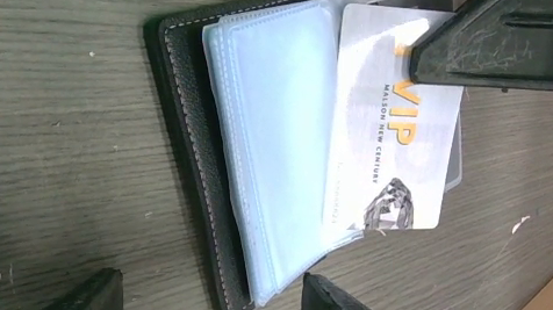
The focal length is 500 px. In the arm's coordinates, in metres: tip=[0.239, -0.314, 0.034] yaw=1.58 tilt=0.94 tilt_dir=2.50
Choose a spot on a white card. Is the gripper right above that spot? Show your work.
White card: at (394, 114)
Spot straight below the gripper: (171, 269)
Error right in the image ≈ 0.090 m
Error up in the image ≈ 0.051 m
Image right, in the arm's axes = (cos(yaw), sin(yaw)) = (cos(1.58), sin(1.58)) = (-0.009, 1.000)
Image up, in the arm's axes = (-sin(yaw), cos(yaw)) = (-1.000, -0.009)
Move = error right × image right + error up × image up = 0.090 × (-0.009, 1.000) + 0.051 × (-1.000, -0.009) = (-0.052, 0.090) m
New position = tip + move = (0.239, -0.314) + (-0.052, 0.090) = (0.187, -0.224) m
Length of the move = √((-0.052)² + 0.090²) = 0.104 m
Lined up (within 0.02 m)? 0.104 ≥ 0.02, so no
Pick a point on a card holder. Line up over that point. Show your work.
Card holder: at (172, 33)
Spot straight below the gripper: (171, 269)
Error right in the image ≈ -0.003 m
Error up in the image ≈ 0.072 m
Image right, in the arm's axes = (cos(yaw), sin(yaw)) = (cos(1.58), sin(1.58)) = (-0.009, 1.000)
Image up, in the arm's axes = (-sin(yaw), cos(yaw)) = (-1.000, -0.009)
Move = error right × image right + error up × image up = -0.003 × (-0.009, 1.000) + 0.072 × (-1.000, -0.009) = (-0.072, -0.004) m
New position = tip + move = (0.239, -0.314) + (-0.072, -0.004) = (0.167, -0.318) m
Length of the move = √((-0.072)² + (-0.004)²) = 0.072 m
Lined up to begin with (within 0.02 m)? 0.072 ≥ 0.02, so no
